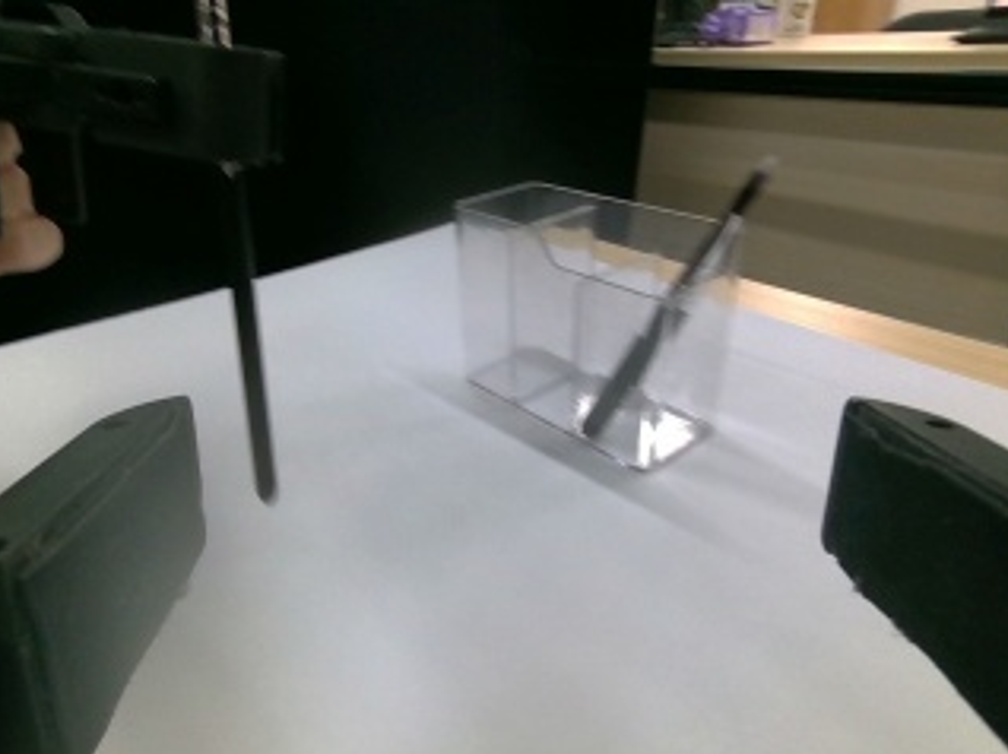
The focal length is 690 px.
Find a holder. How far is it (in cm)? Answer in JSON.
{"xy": [562, 277], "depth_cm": 29.8}
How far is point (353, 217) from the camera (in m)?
0.997
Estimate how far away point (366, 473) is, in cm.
31.7
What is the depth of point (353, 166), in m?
0.968
